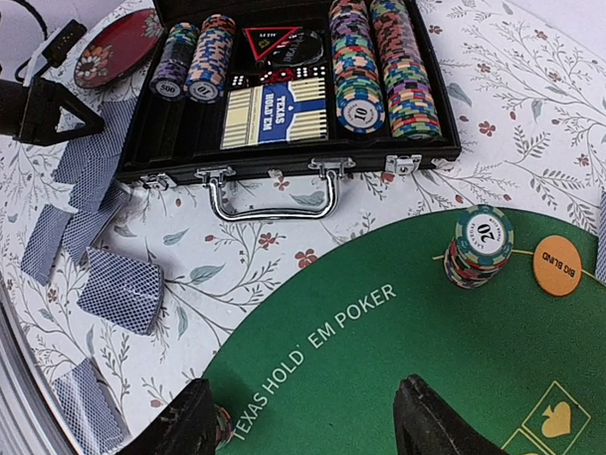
the spot at (16, 255) distance from lens (centimetres) ... 31.1
the spot at (95, 422)/the spot at (487, 243) closer to camera ... spot at (487, 243)
the spot at (493, 52) depth estimate (centimetres) ... 29.6
viewer distance to the spot at (372, 380) (centimetres) ... 21.8
the spot at (255, 369) distance to camera (centimetres) ... 23.4
distance camera to the spot at (486, 182) (centimetres) ... 25.3
